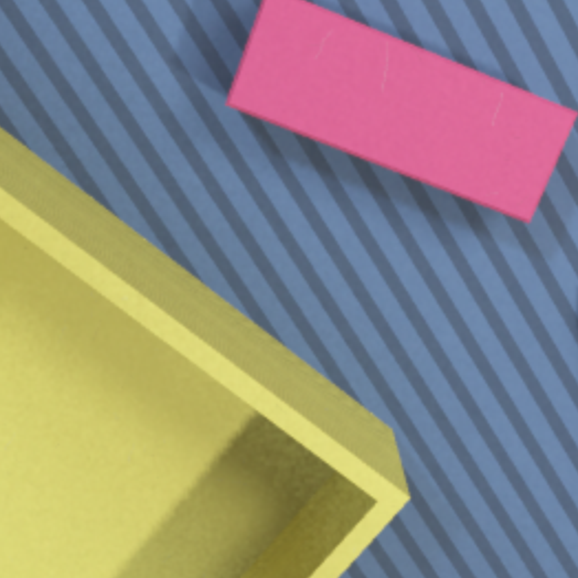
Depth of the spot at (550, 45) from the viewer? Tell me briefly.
The z-distance from the camera to the spot at (550, 45) is 30.3 centimetres.
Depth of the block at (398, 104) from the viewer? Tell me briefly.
The z-distance from the camera to the block at (398, 104) is 27.9 centimetres.
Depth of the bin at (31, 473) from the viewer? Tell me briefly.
The z-distance from the camera to the bin at (31, 473) is 34.0 centimetres.
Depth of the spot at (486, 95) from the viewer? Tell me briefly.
The z-distance from the camera to the spot at (486, 95) is 27.8 centimetres.
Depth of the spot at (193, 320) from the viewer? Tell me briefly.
The z-distance from the camera to the spot at (193, 320) is 28.2 centimetres.
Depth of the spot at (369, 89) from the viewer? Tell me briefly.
The z-distance from the camera to the spot at (369, 89) is 27.8 centimetres.
